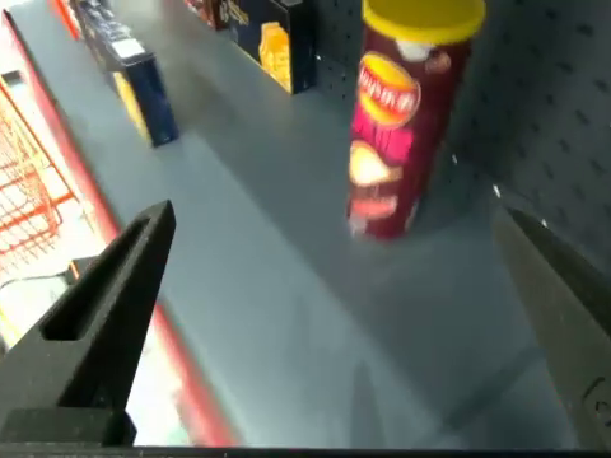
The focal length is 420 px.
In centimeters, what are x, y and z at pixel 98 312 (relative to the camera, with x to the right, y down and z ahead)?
(-4.1, 1.6, 8.3)

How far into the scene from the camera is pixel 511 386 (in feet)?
1.068

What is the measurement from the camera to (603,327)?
0.079 m

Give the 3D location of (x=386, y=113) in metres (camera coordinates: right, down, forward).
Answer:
(0.055, -0.079, 0.283)

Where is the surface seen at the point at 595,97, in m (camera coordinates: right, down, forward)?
(0.187, -0.085, 0.268)

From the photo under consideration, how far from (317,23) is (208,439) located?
43.2cm

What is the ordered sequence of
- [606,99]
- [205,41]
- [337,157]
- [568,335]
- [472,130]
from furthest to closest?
[205,41]
[337,157]
[472,130]
[606,99]
[568,335]

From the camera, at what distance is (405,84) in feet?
0.856

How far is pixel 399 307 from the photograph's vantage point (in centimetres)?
36.4

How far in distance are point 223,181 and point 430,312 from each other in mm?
249

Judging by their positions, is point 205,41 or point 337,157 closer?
point 337,157

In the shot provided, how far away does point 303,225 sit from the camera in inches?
16.32

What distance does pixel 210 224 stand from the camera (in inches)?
16.40

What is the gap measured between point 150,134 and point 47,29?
36.0cm

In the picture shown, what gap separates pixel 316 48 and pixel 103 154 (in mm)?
277

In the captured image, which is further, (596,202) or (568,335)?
(596,202)

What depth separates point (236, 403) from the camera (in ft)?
1.039

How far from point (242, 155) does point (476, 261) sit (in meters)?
0.271

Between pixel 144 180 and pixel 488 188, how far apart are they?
0.352 meters

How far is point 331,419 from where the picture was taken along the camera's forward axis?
31.1 cm

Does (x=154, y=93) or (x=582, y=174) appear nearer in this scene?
(x=582, y=174)

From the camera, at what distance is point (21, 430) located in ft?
0.203

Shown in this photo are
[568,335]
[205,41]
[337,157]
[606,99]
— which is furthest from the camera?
[205,41]
